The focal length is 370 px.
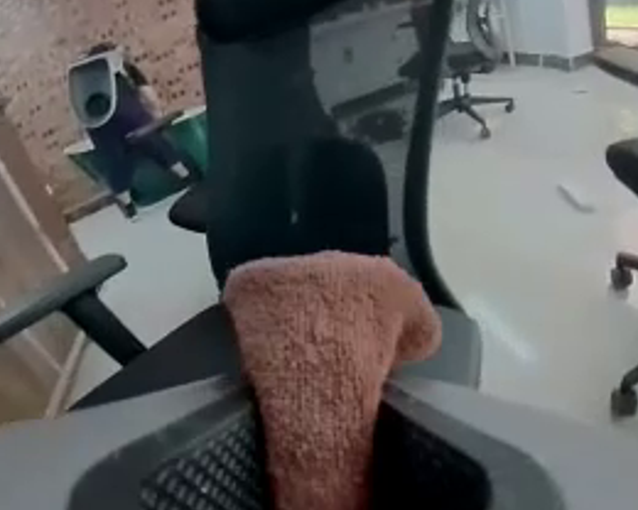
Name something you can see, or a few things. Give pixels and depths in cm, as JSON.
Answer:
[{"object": "cloth", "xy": [312, 388], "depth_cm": 8.4}]

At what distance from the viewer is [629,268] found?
0.840 m

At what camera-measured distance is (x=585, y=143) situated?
1.495 meters

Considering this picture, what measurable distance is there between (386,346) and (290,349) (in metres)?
0.024

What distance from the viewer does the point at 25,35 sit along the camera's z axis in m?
2.328

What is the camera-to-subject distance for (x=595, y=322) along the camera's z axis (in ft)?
2.724

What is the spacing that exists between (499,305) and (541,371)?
0.805 feet

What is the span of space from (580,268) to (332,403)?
1.188 m

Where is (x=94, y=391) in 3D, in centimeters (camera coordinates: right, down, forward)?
(-36.6, 23.5, 55.8)

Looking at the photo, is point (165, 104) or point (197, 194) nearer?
point (197, 194)

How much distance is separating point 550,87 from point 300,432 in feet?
9.633

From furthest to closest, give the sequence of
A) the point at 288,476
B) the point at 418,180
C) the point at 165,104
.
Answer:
the point at 165,104 > the point at 418,180 > the point at 288,476

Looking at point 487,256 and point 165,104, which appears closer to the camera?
point 487,256

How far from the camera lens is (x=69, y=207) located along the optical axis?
125.41 inches

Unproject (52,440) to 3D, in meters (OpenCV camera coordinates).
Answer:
(-0.053, 0.039, 0.064)

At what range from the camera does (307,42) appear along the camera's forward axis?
0.510 metres

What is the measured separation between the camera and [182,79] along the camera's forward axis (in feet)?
9.517

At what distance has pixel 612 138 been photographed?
1437mm
